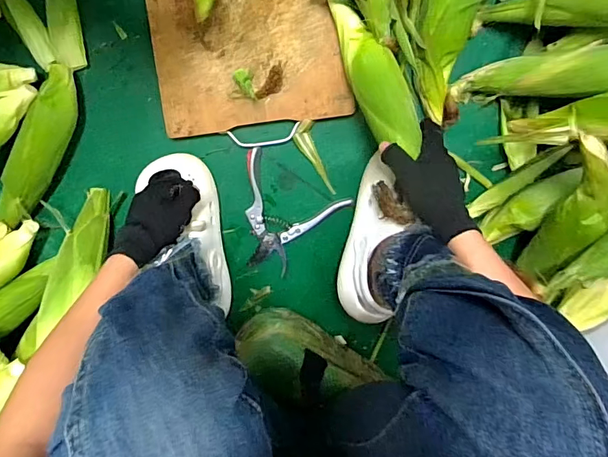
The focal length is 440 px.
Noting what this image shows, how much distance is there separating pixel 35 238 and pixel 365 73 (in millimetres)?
543

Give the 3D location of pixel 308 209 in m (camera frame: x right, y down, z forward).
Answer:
(0.004, -0.032, 0.679)

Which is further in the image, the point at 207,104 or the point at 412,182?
the point at 207,104

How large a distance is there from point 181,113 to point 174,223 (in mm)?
184

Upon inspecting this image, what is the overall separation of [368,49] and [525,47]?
0.813ft

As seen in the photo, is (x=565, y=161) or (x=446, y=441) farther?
(x=565, y=161)

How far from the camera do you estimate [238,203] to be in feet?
2.163

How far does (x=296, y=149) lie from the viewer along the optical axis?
655 millimetres

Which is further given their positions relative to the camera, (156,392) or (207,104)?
(207,104)

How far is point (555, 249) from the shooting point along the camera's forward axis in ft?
2.002

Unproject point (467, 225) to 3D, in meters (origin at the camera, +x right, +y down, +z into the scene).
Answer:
(0.175, -0.007, 0.496)

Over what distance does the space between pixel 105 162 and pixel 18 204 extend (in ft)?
0.433

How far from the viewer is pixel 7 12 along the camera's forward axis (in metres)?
0.552

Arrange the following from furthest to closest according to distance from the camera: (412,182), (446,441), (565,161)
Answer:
(565,161), (412,182), (446,441)

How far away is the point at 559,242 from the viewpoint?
602 millimetres

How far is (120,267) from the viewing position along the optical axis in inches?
17.94

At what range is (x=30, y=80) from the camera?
0.572 metres

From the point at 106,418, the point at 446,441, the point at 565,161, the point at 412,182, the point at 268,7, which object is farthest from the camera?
the point at 565,161

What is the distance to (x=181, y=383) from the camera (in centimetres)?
23.4

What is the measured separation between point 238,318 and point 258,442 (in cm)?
45.8

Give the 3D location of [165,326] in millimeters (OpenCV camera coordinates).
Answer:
(-87, 59, 275)

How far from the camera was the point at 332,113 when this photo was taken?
63.2 centimetres

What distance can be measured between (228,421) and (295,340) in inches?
14.35
